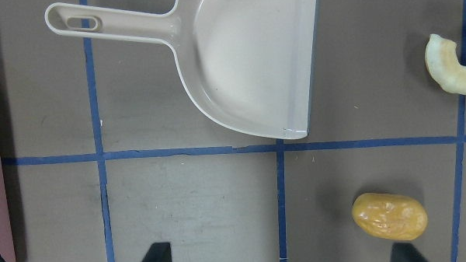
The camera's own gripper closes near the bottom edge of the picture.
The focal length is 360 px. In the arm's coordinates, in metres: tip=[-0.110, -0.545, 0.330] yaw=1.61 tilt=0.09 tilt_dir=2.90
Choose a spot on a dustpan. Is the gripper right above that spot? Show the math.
Dustpan: pixel (238, 39)
Going straight down, the gripper lands at: (263, 170)
Error right in the picture ≈ -0.029 m
Error up in the picture ≈ 0.166 m
Picture right, in the arm's axes = (cos(yaw), sin(yaw)) = (cos(1.61), sin(1.61)) = (-0.039, 0.999)
Picture up, in the arm's axes = (-sin(yaw), cos(yaw)) = (-0.999, -0.039)
Move = error right × picture right + error up × picture up = -0.029 × (-0.039, 0.999) + 0.166 × (-0.999, -0.039) = (-0.165, -0.035) m
Goal = tip + move = (-0.110, -0.545) + (-0.165, -0.035) = (-0.275, -0.580) m
Length of the move = √((-0.165)² + (-0.035)²) = 0.169 m
Lined up (within 0.02 m)? 0.169 ≥ 0.02, so no
